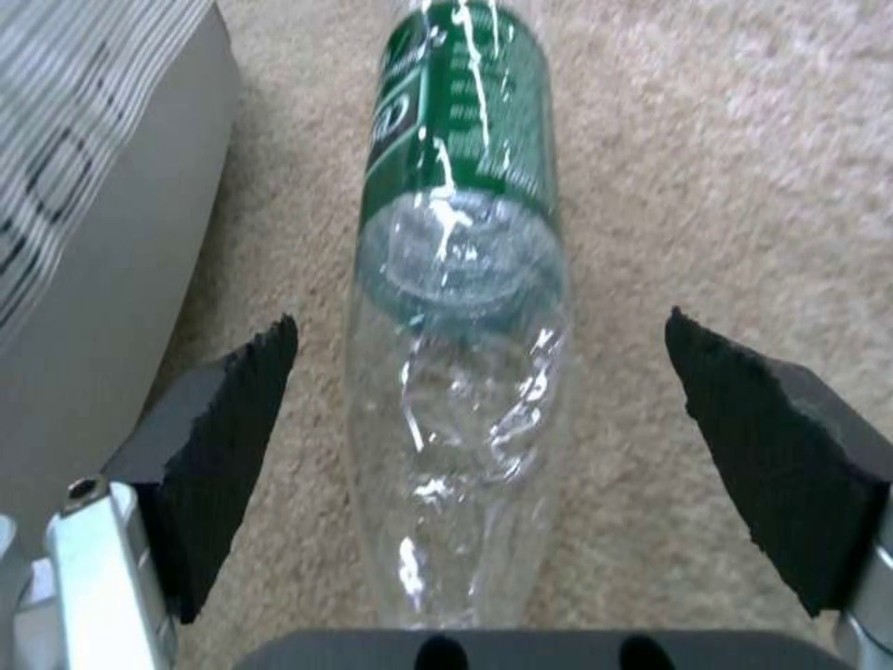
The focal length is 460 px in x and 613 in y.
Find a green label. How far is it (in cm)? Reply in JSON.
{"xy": [463, 110], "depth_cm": 10.7}
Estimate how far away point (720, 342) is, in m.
0.099
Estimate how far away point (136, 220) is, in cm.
14.1
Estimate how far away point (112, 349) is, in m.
0.133
